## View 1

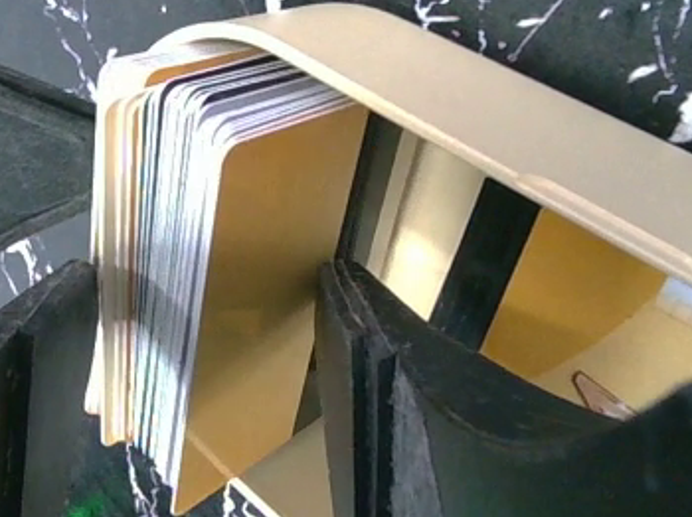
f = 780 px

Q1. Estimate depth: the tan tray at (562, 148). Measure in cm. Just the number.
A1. 12

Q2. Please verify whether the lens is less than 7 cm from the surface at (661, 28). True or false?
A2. False.

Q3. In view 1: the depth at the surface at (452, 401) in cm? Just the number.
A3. 8

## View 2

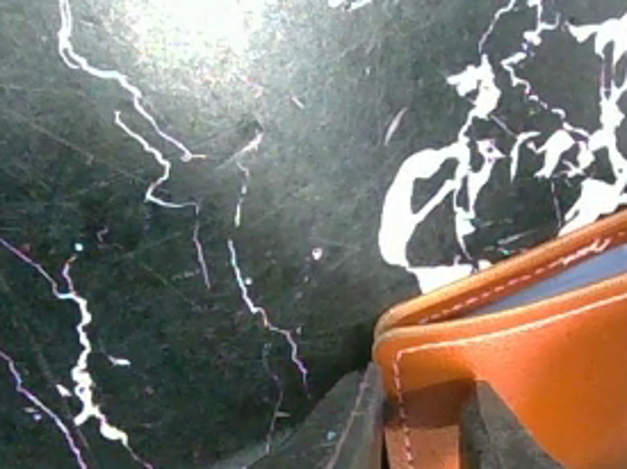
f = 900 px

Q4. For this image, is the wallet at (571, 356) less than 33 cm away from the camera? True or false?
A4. True.

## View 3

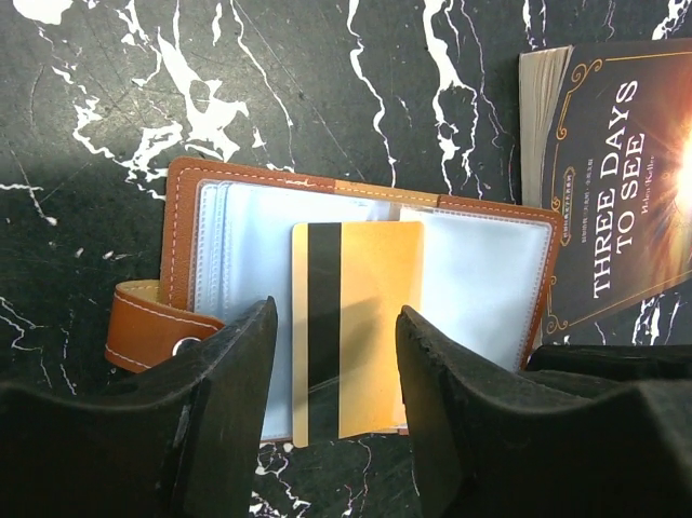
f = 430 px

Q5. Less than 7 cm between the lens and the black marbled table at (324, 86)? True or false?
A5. False.

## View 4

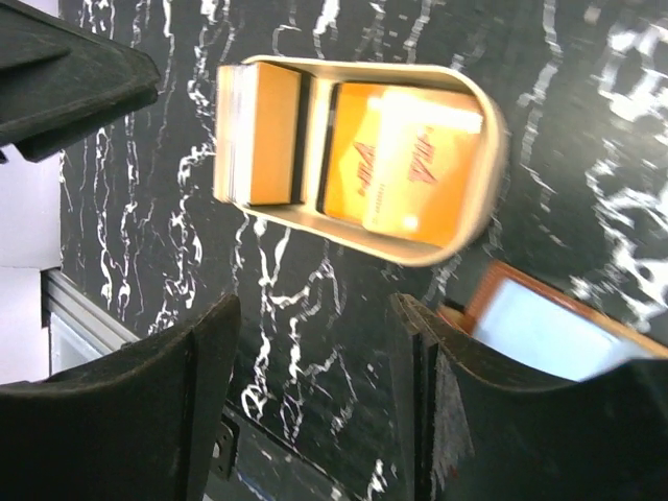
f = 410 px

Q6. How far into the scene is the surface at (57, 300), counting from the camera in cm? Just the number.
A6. 60

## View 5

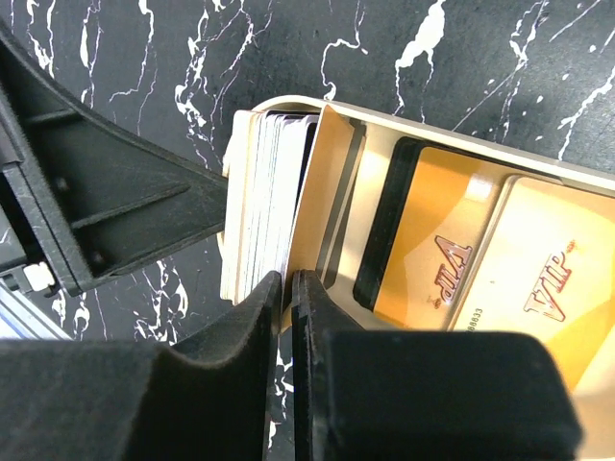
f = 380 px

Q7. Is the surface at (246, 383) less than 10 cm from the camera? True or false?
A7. True.

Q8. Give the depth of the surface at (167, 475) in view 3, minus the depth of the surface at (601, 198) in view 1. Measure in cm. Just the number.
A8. -5

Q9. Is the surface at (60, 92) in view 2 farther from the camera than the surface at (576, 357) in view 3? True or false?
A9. False.

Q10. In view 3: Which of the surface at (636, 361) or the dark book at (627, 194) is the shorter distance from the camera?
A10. surface at (636, 361)

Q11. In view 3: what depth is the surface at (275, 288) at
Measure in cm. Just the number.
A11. 15

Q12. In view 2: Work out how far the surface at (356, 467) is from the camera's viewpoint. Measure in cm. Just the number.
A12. 11

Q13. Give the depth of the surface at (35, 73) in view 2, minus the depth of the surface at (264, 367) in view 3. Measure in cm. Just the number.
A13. -2

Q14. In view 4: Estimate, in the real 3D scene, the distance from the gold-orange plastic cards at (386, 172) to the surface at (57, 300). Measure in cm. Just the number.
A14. 57

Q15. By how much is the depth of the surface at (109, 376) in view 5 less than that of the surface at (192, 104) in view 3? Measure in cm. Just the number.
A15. 10

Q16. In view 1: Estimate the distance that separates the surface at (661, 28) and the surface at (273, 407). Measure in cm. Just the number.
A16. 10

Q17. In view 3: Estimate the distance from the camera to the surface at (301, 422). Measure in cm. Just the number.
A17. 16

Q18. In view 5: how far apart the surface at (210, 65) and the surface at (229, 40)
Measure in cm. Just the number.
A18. 2

